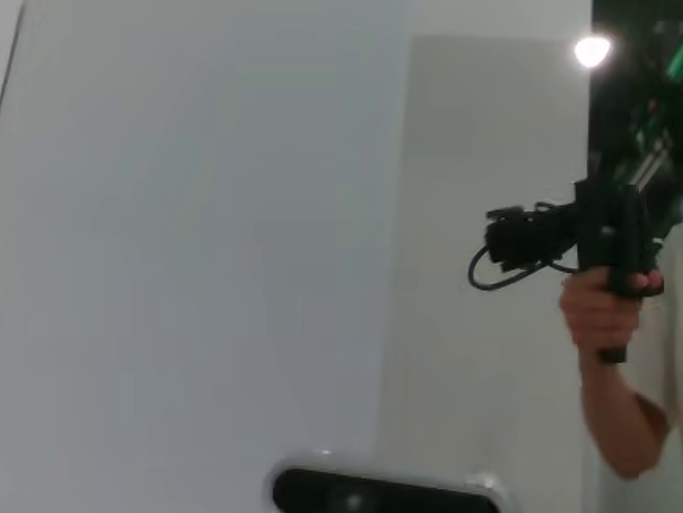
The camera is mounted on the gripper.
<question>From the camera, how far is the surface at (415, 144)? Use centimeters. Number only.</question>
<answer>220.7</answer>
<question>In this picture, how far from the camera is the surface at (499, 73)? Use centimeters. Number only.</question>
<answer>226.5</answer>
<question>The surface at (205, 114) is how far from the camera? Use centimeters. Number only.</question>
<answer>98.0</answer>
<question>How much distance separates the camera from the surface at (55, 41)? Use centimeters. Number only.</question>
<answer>100.1</answer>
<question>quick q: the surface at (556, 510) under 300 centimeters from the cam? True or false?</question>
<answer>True.</answer>
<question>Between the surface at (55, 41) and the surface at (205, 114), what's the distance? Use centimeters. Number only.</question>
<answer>18.0</answer>
